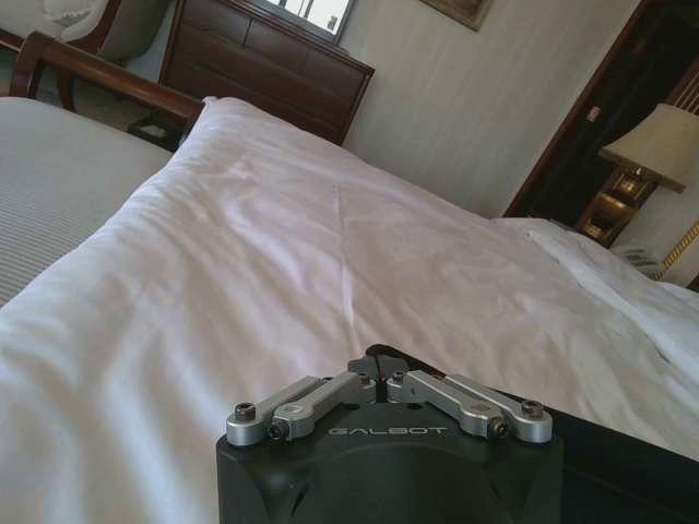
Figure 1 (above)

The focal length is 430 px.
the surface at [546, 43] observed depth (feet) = 10.0
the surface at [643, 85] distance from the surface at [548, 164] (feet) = 2.5
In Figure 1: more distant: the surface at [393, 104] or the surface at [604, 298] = surface at [393, 104]
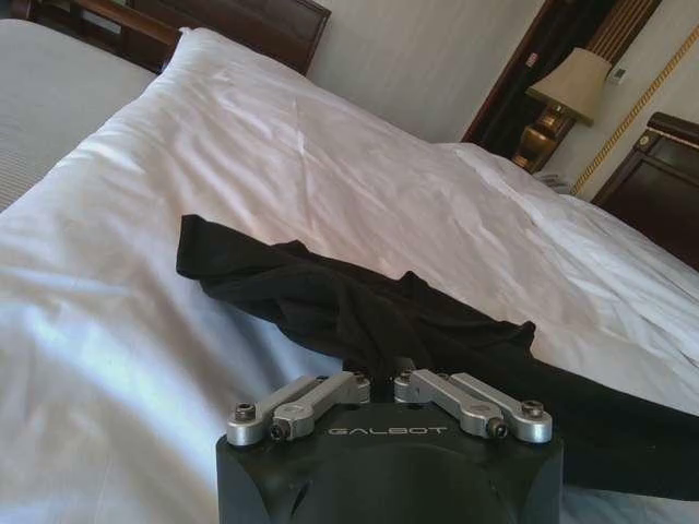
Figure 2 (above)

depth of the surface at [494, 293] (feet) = 2.4
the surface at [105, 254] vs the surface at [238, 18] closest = surface at [105, 254]
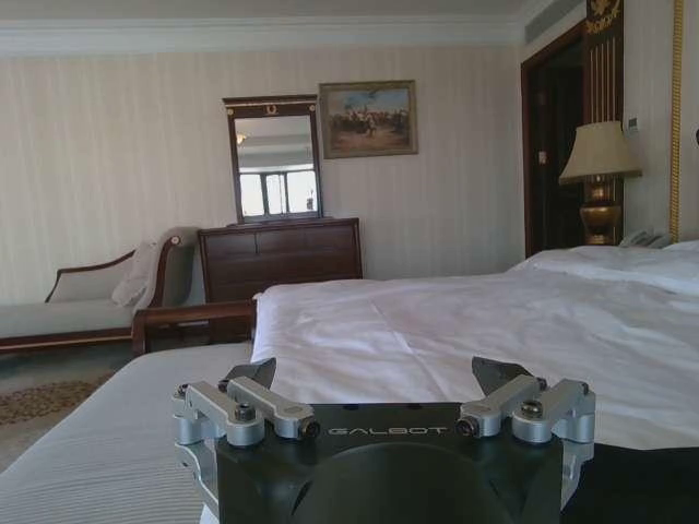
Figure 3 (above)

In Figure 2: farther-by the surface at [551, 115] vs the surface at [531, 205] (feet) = 4.0
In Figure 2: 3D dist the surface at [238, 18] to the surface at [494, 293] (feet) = 8.9
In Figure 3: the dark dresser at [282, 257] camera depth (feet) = 10.2
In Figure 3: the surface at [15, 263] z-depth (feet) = 10.9
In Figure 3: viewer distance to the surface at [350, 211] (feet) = 11.9
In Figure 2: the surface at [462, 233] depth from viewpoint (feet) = 2.9
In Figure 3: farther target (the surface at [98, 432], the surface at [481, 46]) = surface at [481, 46]
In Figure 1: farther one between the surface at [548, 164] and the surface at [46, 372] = surface at [548, 164]
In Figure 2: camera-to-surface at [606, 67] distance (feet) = 7.8
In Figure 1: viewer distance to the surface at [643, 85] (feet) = 9.8
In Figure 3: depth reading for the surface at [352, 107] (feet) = 11.6
